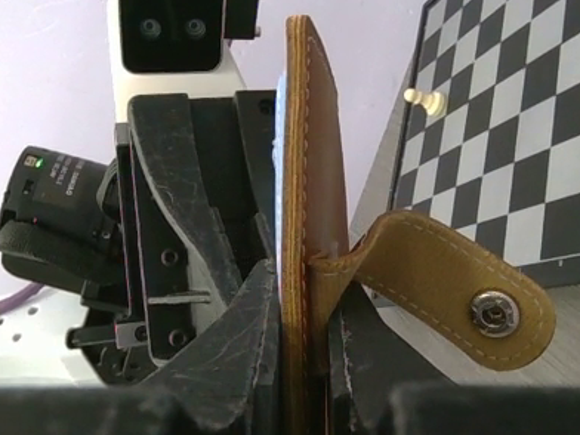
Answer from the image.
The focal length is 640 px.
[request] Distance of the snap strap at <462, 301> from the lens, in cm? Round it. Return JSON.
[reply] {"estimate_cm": 13}
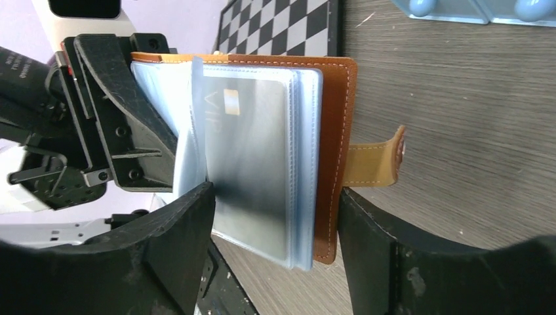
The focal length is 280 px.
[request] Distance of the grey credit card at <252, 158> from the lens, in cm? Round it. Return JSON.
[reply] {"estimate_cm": 13}
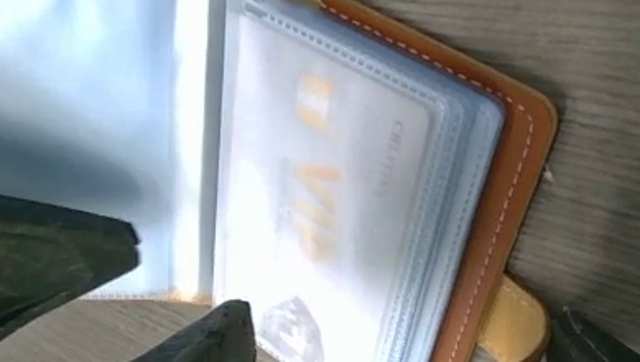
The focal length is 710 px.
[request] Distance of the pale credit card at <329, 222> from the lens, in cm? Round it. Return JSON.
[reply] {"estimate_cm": 16}
